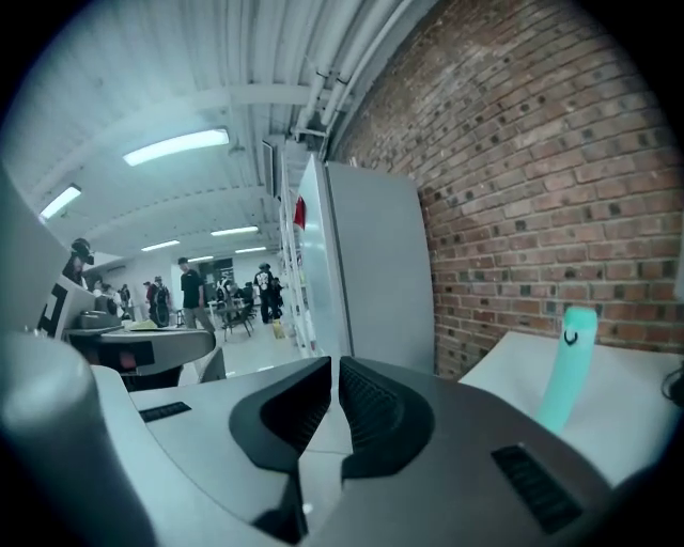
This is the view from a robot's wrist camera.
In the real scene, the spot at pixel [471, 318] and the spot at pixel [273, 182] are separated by 275.3 cm, point to point.
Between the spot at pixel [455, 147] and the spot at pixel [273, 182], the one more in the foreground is the spot at pixel [455, 147].
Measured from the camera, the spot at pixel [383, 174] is 65.4 cm away.
